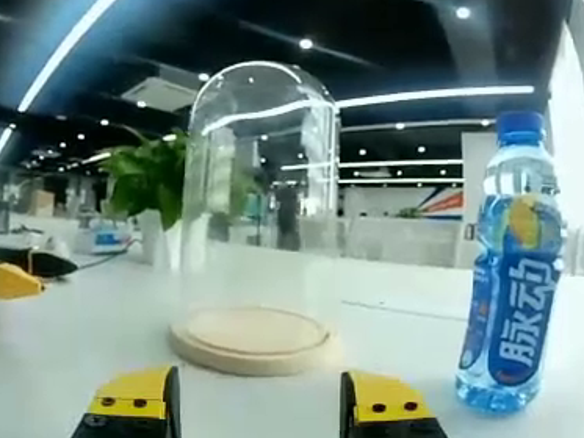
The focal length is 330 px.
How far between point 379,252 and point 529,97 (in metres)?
3.967

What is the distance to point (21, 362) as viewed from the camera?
171mm

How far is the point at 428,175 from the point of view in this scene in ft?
16.063

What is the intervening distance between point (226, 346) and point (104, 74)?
434.5 centimetres

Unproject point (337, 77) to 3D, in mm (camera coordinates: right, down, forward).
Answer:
(565, -1676, 3690)

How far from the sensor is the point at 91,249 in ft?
2.481

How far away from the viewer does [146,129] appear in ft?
15.492

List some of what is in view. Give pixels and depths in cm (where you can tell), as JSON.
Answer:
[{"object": "clear glass dome cover", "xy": [262, 202]}, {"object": "potted plant", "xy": [152, 191], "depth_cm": 65.1}, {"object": "blue Mizone bottle", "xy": [512, 265], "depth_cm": 17.5}]

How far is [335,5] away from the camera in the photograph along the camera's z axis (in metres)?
2.536

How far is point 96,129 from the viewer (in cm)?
439.0

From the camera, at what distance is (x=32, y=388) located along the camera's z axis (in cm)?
14.4

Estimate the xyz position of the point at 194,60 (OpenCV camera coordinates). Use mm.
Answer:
(-1075, -1814, 3365)

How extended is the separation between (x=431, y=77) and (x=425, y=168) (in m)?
1.741

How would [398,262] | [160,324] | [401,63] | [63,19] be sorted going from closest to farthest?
1. [160,324]
2. [398,262]
3. [63,19]
4. [401,63]

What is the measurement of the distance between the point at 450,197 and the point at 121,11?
16.451 ft

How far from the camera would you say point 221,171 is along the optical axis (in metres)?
0.264

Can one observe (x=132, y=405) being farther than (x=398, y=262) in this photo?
No

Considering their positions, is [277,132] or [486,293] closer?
[486,293]
